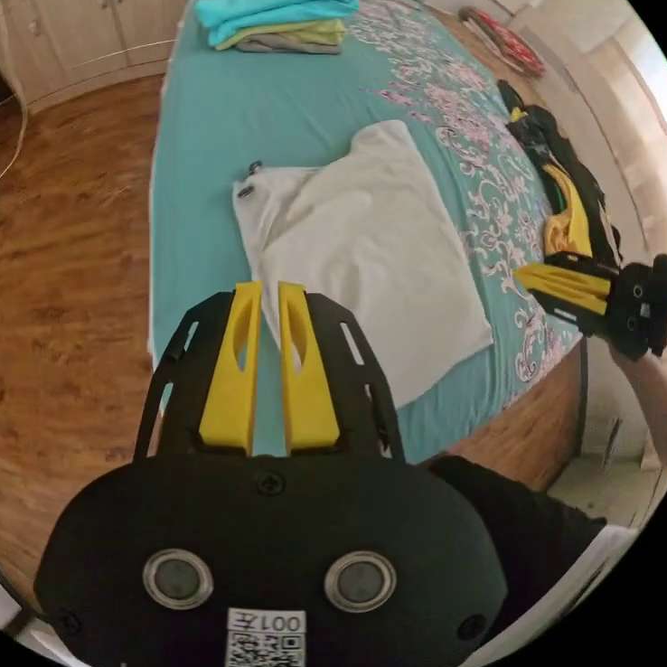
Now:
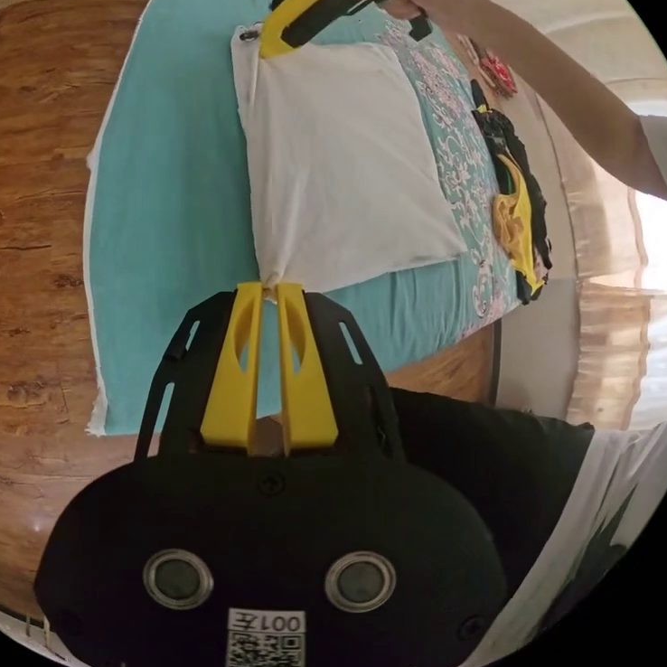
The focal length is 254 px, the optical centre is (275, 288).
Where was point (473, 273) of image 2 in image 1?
[516, 341]
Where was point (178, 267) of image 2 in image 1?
hidden
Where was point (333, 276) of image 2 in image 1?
hidden
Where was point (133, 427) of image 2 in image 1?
hidden
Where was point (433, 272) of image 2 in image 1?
[461, 370]
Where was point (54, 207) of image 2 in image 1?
[132, 304]
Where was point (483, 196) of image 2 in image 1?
[531, 232]
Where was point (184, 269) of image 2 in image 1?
hidden
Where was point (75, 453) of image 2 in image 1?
hidden
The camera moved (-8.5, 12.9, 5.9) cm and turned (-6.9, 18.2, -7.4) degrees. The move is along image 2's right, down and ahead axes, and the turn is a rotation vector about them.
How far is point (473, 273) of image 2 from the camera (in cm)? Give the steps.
Same point in image 1: (516, 341)
Lens distortion: too large to triangulate
Estimated depth ≈ 41.6 cm
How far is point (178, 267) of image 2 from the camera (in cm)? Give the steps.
Same point in image 1: hidden, so can't triangulate
Estimated depth ≈ 19.3 cm
